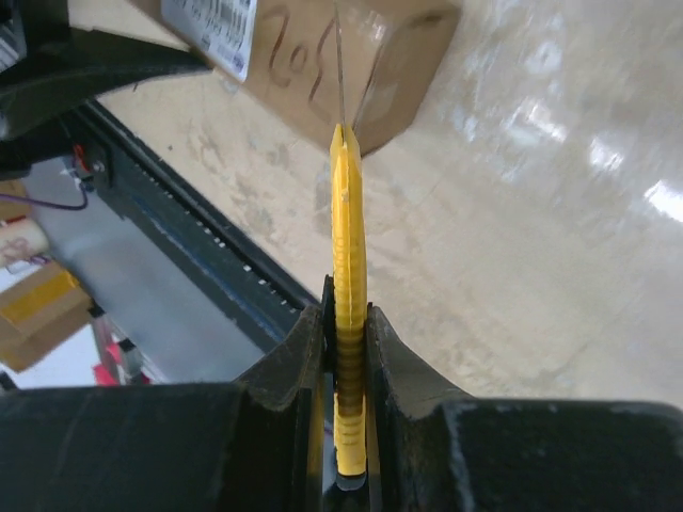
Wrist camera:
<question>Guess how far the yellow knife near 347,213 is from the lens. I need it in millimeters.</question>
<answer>112mm.</answer>
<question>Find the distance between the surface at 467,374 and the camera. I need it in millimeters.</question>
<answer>339mm.</answer>
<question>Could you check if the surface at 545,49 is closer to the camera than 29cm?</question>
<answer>Yes.</answer>
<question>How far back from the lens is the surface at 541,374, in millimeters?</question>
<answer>294mm.</answer>
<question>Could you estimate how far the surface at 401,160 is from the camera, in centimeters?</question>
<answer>28.1cm.</answer>
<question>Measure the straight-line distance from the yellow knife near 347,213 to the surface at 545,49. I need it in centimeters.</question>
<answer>16.0cm.</answer>
